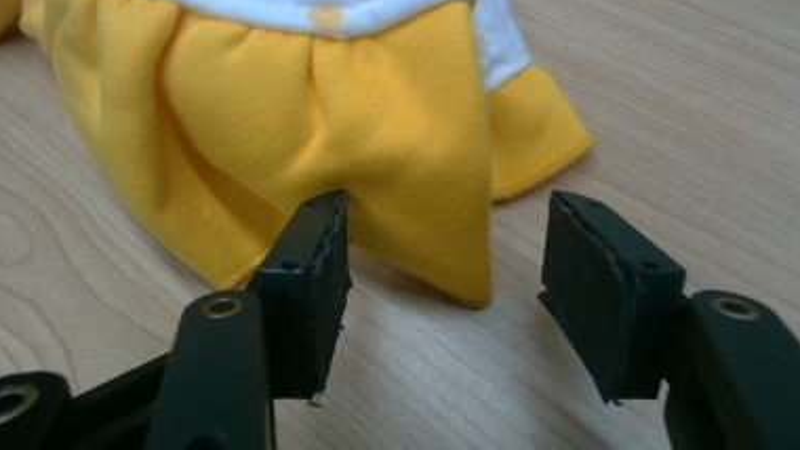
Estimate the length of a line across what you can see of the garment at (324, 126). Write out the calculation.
True span: about 13.2 cm
Edge pixels: (81, 126), (582, 126)
Span in pixels = 582 - 81 = 501 px
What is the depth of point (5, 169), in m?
0.149
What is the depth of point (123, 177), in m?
0.112
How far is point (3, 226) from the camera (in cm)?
13.7
